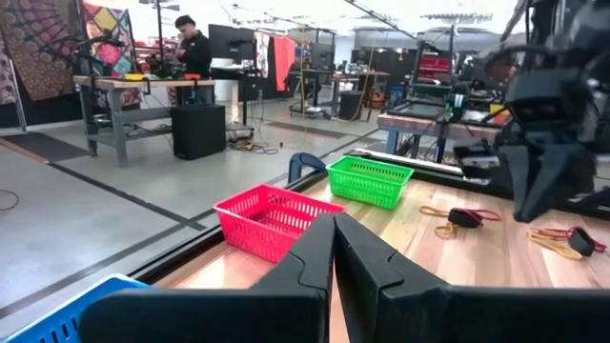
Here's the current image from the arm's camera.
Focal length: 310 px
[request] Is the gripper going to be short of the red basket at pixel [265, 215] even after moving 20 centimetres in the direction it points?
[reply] Yes
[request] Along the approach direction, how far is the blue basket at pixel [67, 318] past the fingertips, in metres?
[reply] 0.085 metres
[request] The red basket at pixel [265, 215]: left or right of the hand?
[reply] Left
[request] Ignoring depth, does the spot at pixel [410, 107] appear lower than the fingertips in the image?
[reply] No
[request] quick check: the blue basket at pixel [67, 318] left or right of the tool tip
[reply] Left
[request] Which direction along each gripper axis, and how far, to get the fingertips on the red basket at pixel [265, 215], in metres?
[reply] Left: 0.077 metres, down: 0.173 metres, forward: 0.340 metres
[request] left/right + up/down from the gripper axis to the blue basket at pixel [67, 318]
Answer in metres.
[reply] Left: 0.195 metres, down: 0.129 metres
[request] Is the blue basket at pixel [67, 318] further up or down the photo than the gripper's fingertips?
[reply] Down
